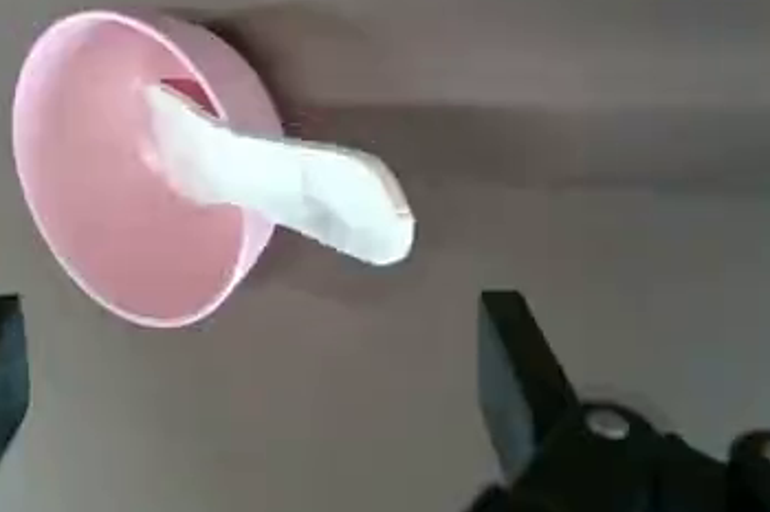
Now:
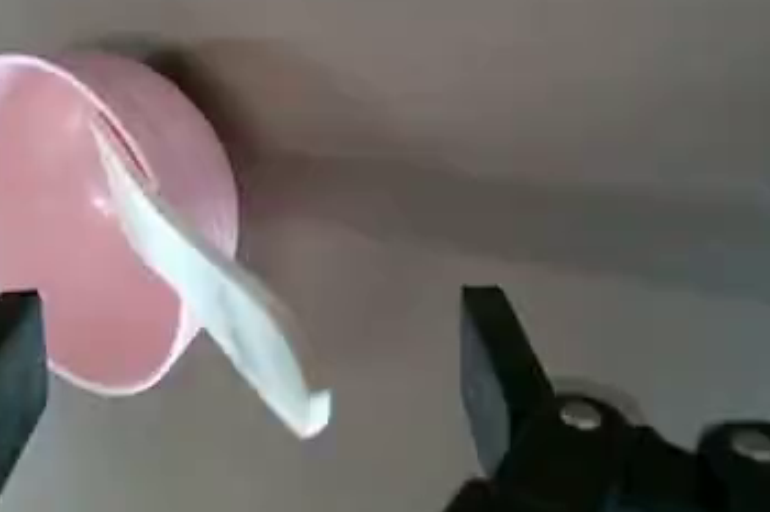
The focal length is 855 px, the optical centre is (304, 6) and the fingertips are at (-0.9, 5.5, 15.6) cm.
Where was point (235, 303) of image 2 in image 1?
[316, 171]
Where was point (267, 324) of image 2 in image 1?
[354, 166]
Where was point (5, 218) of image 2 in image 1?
[67, 171]
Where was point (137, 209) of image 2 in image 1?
[198, 144]
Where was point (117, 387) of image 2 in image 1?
[171, 320]
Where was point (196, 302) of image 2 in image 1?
[267, 204]
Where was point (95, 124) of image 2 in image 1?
[154, 79]
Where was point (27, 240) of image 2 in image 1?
[84, 192]
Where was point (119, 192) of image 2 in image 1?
[174, 141]
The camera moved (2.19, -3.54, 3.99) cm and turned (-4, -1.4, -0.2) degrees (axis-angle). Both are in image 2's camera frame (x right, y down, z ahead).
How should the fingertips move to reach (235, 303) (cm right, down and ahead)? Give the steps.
Same point in image 1: (316, 171)
Lens distortion: small
Corrected for the turn = (316, 171) rotated by (4, 1.4, 0.2) degrees = (336, 110)
Shift in y = 110 - 303 = -193 px
Pixels from centre = 110 - 6 = 104 px
Depth = (focal length * move down - pixels from centre * move ahead) / shift = (855 * (-3.54) - 104 * 3.99) / (-193) = (-3026.7 - 414.96) / (-193) = -3441.66 / (-193) = 17.8 cm
Right of the camera = (x - centre x) * depth / focal length = (235 - 304) * 17.8 / 855 = -1.4 cm
Down from the camera = (y - centre y) * depth / focal length = (303 - 6) * 17.8 / 855 = 6.2 cm
From the fingertips = (right, down, depth) - fingertips = (-1.4, 6.2, 17.8) - (-0.9, 5.5, 15.6) = (-0.5, 0.7, 2.2) cm
Would closing now pinch that exact spot? no
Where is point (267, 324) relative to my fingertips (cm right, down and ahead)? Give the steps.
Same point in image 1: (354, 166)
Lens distortion: small
Corrected for the turn = (354, 166) rotated by (4, 1.4, 0.2) degrees = (374, 105)
Shift in y = 105 - 324 = -219 px
Pixels from centre = 105 - 6 = 99 px
Depth = (focal length * move down - pixels from centre * move ahead) / shift = (855 * (-3.54) - 99 * 3.99) / (-219) = (-3026.7 - 395.01) / (-219) = -3421.71 / (-219) = 15.6 cm
Right of the camera = (x - centre x) * depth / focal length = (267 - 304) * 15.6 / 855 = -0.7 cm
Down from the camera = (y - centre y) * depth / focal length = (324 - 6) * 15.6 / 855 = 5.8 cm
From the fingertips = (right, down, depth) - fingertips = (-0.7, 5.8, 15.6) - (-0.9, 5.5, 15.6) = (0.2, 0.3, 0.0) cm
Would closing now pinch that exact spot? yes
